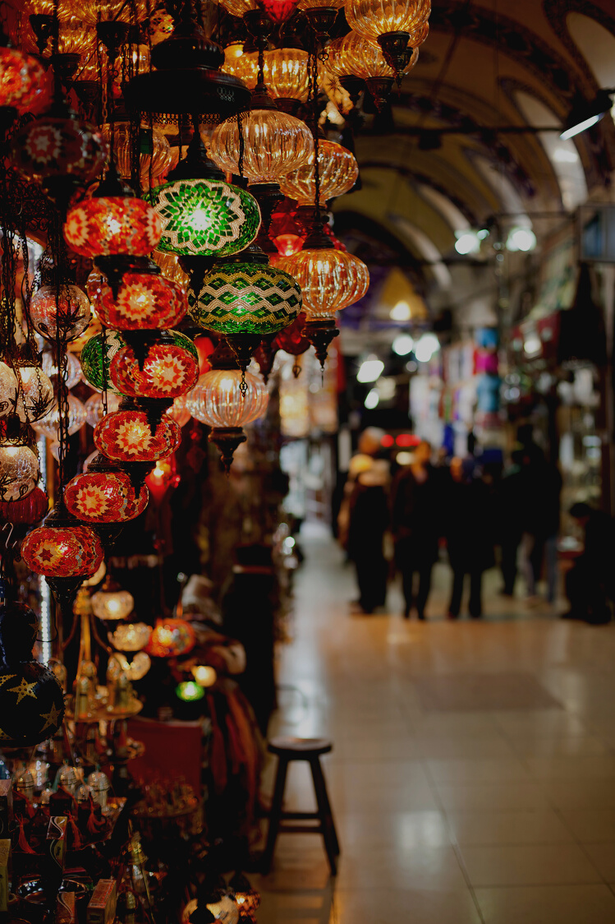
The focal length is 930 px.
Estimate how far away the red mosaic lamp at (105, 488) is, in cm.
208.4
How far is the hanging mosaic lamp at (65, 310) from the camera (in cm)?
232.6
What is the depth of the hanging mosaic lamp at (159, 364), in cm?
196.0
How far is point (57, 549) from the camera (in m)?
2.049
